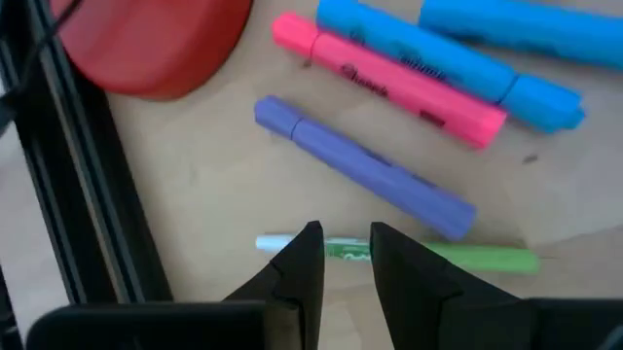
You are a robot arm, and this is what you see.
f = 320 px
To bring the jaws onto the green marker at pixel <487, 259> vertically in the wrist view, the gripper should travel 2.8 centimetres down.
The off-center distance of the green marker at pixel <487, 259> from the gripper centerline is 6.9 centimetres to the right.
